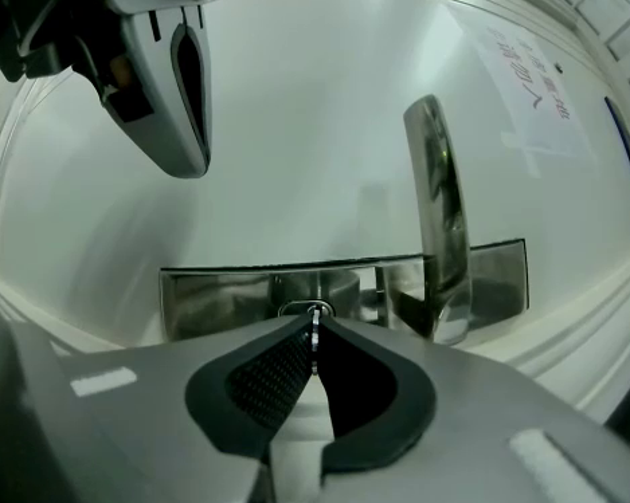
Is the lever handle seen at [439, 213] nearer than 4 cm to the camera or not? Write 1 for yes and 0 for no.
0
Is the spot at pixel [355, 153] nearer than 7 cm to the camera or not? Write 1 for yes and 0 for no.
0
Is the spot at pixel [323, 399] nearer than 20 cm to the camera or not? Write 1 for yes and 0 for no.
1
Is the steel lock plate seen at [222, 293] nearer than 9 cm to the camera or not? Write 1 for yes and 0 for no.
0
